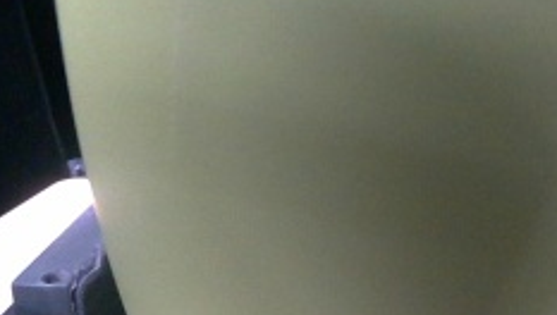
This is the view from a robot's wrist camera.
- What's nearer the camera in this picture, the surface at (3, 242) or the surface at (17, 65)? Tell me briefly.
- The surface at (3, 242) is the nearer one.
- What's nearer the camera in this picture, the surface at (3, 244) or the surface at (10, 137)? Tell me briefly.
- The surface at (3, 244) is the nearer one.
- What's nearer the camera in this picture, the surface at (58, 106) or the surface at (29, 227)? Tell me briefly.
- The surface at (29, 227) is the nearer one.
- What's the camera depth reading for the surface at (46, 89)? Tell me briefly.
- The camera is 1.34 meters from the surface at (46, 89).
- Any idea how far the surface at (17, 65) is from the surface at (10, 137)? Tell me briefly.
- Roughly 0.17 meters in a straight line.
